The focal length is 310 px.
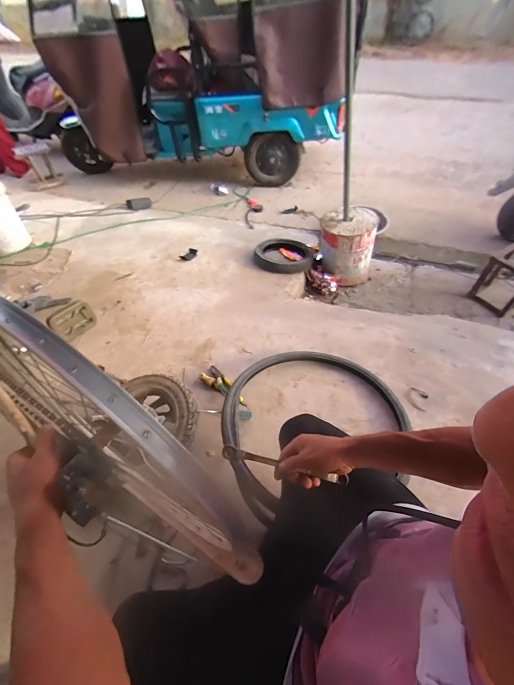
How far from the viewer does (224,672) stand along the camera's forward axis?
466mm

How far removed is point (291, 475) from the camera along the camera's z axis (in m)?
0.54

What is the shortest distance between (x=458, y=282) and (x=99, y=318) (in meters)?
2.03

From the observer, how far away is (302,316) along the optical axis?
4.577 ft

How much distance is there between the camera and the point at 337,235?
1652 mm

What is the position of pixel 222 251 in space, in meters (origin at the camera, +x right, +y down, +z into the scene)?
(-0.220, -0.587, 1.987)

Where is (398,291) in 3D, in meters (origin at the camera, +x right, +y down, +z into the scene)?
(0.864, -0.315, 1.894)

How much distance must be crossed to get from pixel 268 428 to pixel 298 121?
2.39 m

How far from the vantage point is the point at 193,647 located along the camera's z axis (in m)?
0.48

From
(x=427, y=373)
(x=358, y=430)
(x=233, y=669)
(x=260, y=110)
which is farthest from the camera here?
(x=260, y=110)

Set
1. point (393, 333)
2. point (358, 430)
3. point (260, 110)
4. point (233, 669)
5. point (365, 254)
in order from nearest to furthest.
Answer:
1. point (233, 669)
2. point (358, 430)
3. point (393, 333)
4. point (365, 254)
5. point (260, 110)

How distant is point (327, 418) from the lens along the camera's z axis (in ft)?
3.46

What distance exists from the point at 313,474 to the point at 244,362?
0.72 m

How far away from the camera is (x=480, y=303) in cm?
175.9

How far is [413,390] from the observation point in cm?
108.1

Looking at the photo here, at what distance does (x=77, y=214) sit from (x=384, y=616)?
9.401ft

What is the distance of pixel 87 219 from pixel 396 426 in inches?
97.86

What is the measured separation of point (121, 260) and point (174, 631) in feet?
5.75

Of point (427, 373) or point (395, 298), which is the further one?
point (395, 298)

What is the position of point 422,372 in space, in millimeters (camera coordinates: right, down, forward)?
(605, 109, 1134)

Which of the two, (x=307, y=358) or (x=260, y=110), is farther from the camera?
(x=260, y=110)

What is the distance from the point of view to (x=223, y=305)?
148.9cm
